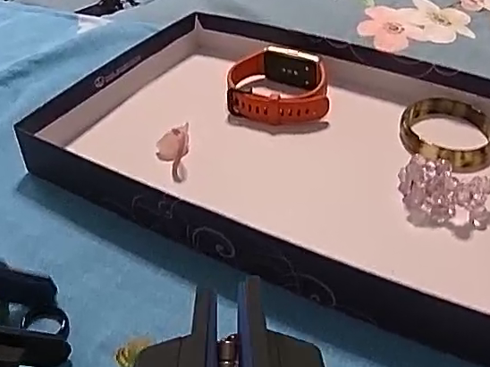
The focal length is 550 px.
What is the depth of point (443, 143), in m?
0.314
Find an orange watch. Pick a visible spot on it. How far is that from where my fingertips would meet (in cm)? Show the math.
Where the fingertips would meet: pixel (226, 316), depth: about 12.9 cm
Orange watch: pixel (275, 64), depth: about 37.2 cm
Forward = object depth - fingertip depth = 37.2 - 12.9 = 24.3 cm
Right of the fingertips: about 3.6 cm
Down from the fingertips: about -10.5 cm
Distance = sqrt(forward^2 + right^2 + down^2) = sqrt(24.3^2 + 3.6^2 + (-10.5)^2) = 26.7 cm
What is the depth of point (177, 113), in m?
0.359
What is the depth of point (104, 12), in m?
0.764
